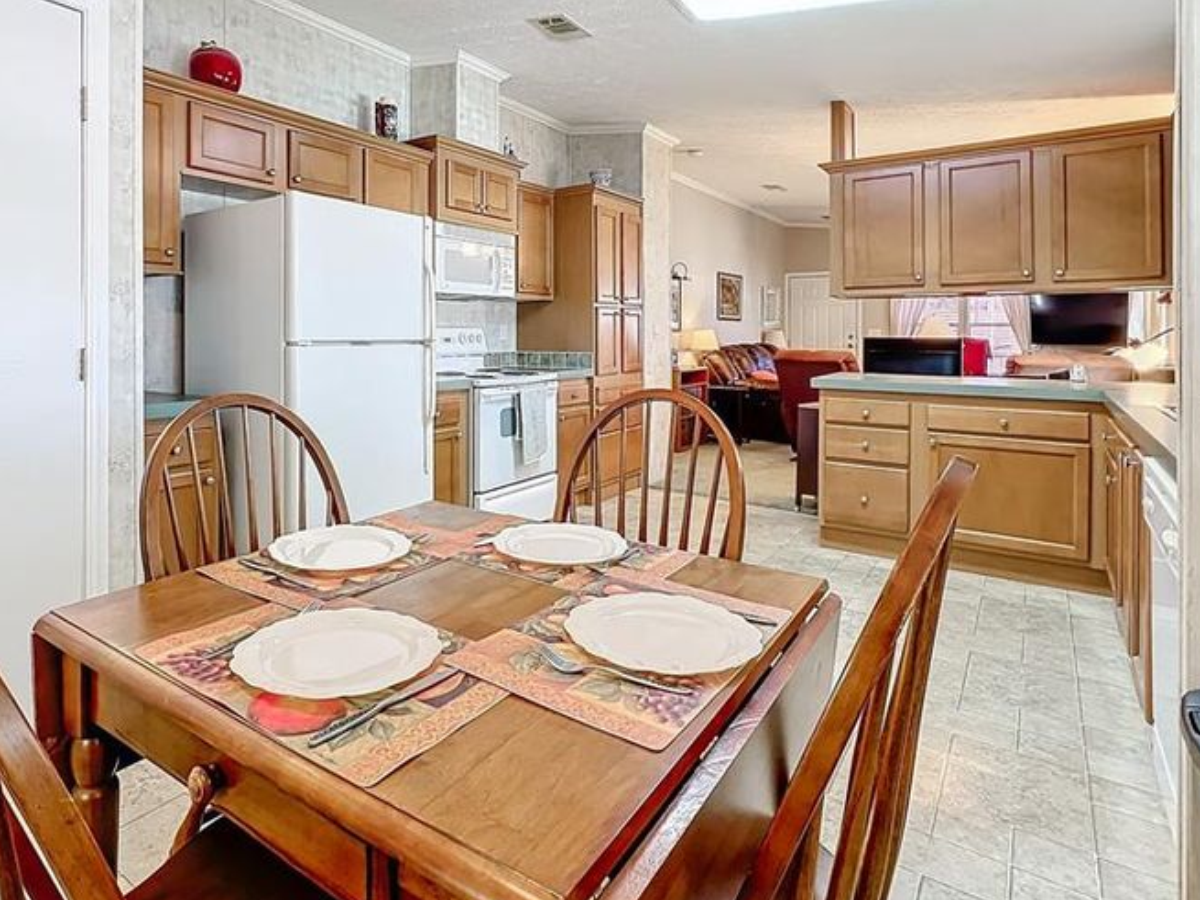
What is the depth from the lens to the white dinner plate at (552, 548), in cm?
148.6
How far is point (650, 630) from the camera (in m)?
1.082
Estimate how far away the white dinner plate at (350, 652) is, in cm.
101.3
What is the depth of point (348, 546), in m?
1.448
